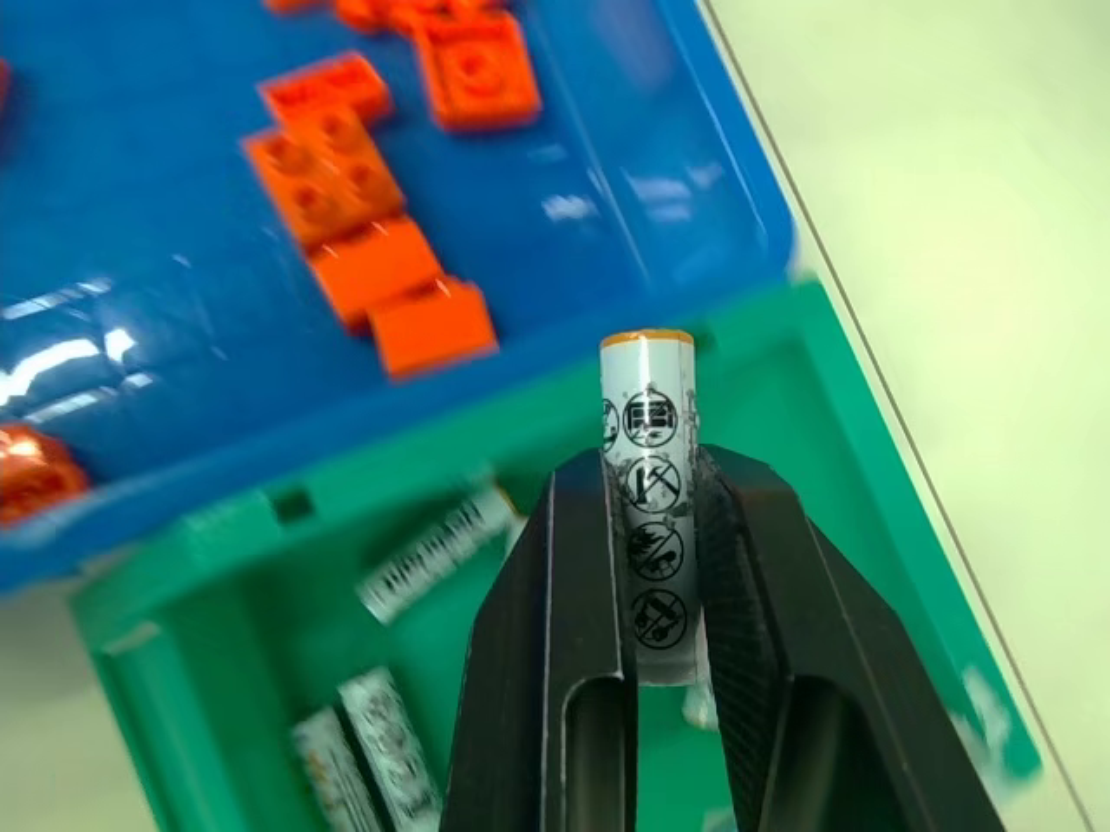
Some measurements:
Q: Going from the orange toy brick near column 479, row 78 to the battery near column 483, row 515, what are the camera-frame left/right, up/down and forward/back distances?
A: 0.4 cm to the right / 13.4 cm down / 2.9 cm back
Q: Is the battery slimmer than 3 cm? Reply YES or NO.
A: YES
